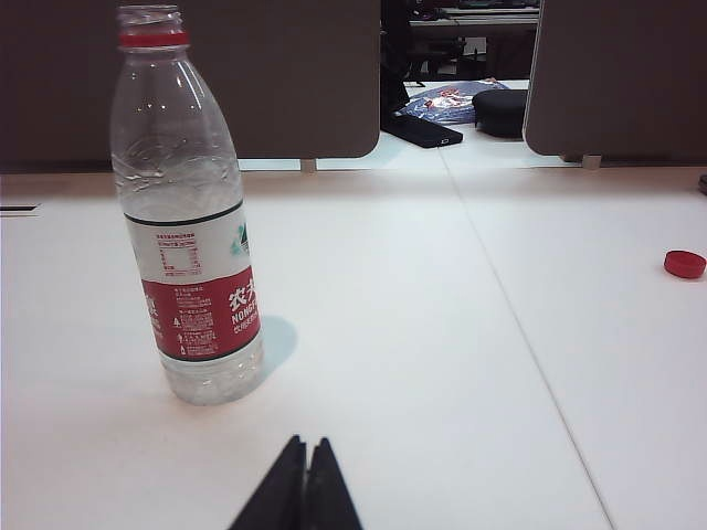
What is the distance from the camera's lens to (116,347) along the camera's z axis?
1.221ft

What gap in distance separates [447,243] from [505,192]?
16.9 centimetres

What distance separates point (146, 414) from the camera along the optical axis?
0.313 meters

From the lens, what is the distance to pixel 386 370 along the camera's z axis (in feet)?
1.132

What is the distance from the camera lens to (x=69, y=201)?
24.89 inches

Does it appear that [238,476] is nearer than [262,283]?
Yes

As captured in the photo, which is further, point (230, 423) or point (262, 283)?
point (262, 283)

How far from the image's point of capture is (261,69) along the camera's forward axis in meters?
0.623

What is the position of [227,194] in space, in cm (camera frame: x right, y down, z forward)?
(-7.1, -3.7, 26.8)

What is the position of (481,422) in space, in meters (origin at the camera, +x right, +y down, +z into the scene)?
(0.073, 0.096, 0.304)

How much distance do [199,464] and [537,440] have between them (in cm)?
19.2

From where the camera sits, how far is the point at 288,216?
57.9cm

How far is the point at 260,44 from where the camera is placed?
60.8 cm

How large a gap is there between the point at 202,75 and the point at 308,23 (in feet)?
0.482

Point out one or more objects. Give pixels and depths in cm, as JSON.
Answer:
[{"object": "red bottle cap", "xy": [685, 262], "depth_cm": 44.7}]

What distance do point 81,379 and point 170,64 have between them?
0.736ft

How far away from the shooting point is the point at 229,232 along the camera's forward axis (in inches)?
10.85

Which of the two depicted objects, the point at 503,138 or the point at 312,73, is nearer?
the point at 312,73
